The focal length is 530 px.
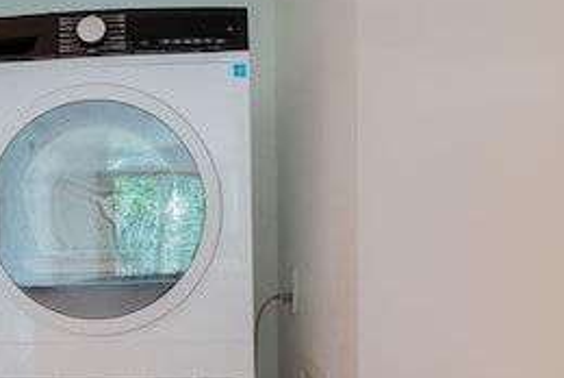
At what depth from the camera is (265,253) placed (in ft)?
6.20

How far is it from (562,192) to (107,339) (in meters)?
0.85

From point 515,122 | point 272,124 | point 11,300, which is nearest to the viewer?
point 515,122

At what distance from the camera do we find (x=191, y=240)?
1230 mm

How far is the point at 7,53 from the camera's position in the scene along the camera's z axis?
1.16 meters

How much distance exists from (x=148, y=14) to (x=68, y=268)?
62 cm

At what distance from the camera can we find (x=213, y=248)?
1191 millimetres

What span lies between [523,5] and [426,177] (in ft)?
0.86

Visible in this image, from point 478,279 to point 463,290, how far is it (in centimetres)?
3

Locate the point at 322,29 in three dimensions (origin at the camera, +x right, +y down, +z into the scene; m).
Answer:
(0.06, -0.35, 1.35)

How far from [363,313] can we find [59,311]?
64 cm

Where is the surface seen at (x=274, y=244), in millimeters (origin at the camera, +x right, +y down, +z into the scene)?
(-49, 200, 1904)

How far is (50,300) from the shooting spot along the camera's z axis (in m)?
1.12

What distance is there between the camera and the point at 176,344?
1149mm

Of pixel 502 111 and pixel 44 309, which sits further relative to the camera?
pixel 44 309

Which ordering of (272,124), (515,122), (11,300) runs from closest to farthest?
(515,122) < (11,300) < (272,124)

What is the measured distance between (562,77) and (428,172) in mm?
238

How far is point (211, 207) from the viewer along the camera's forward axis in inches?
47.4

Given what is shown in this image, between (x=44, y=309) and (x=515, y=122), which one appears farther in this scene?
(x=44, y=309)

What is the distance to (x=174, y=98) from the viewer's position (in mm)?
1215

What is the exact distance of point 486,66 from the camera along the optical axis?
926mm

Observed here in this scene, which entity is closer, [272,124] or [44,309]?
[44,309]

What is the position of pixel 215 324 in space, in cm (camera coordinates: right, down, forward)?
(-15, 31, 118)
